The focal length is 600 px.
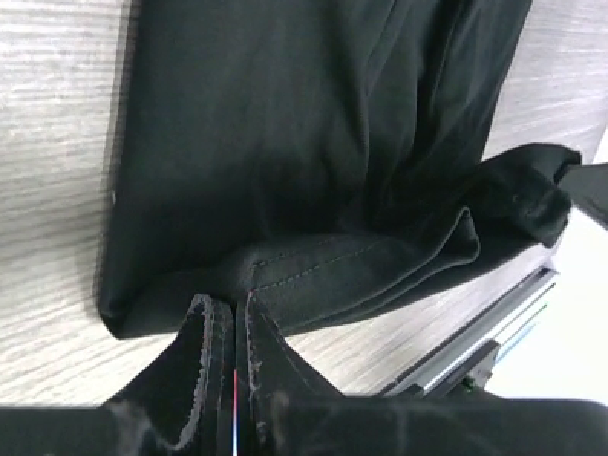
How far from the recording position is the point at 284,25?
17.9cm

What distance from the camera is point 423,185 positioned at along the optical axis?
292 mm

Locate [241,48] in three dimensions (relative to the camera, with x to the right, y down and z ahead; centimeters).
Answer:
(-1.8, -5.0, 16.8)

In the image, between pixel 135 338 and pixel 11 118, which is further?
pixel 135 338

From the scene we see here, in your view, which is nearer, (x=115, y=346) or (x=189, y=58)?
(x=189, y=58)

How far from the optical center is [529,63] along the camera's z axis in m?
0.387

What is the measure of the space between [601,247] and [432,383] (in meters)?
0.365

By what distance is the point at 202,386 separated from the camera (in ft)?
0.276

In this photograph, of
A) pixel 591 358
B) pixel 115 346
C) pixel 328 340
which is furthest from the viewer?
pixel 591 358

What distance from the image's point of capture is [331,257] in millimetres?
234

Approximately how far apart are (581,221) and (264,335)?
2.319ft

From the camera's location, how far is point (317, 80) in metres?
0.200

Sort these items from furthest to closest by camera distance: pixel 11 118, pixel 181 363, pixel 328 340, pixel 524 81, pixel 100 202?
pixel 524 81 → pixel 328 340 → pixel 100 202 → pixel 11 118 → pixel 181 363

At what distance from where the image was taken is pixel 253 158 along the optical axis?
7.51 inches

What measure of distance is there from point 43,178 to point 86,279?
0.113 feet

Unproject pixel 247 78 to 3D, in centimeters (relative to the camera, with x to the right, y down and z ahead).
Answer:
(-1.7, -4.4, 17.5)

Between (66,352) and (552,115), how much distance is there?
1.383 feet

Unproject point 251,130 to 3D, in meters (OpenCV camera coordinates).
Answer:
(-0.016, -0.030, 0.185)

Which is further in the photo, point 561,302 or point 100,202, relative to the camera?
point 561,302

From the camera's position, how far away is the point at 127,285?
0.170 meters

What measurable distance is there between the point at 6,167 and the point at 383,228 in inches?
6.83

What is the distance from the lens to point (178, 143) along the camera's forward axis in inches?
6.46
